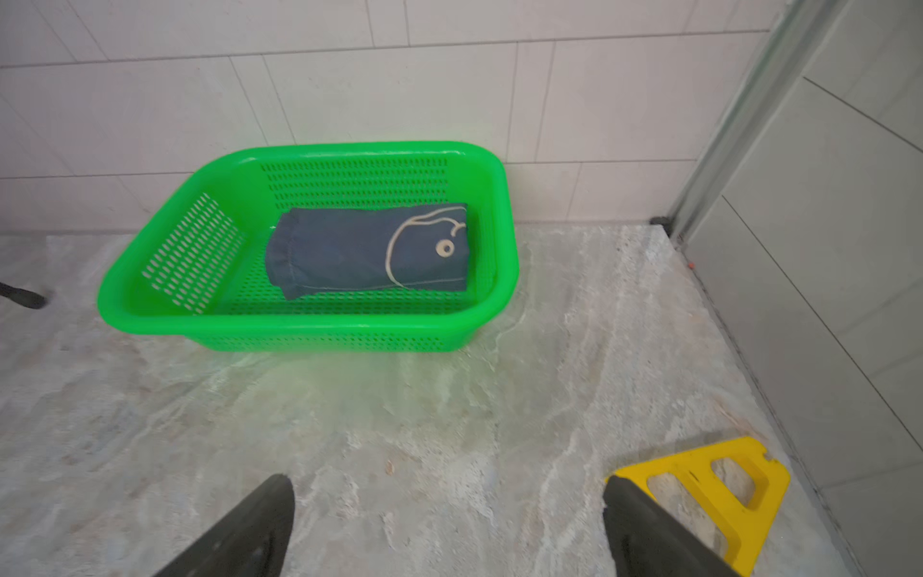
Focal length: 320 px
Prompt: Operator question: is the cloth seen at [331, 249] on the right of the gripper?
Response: no

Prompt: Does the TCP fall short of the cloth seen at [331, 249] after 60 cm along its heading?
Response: no

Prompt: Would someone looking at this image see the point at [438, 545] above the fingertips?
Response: no

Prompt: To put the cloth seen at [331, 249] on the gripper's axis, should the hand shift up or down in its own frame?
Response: down

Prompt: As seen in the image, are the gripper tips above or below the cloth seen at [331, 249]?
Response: below

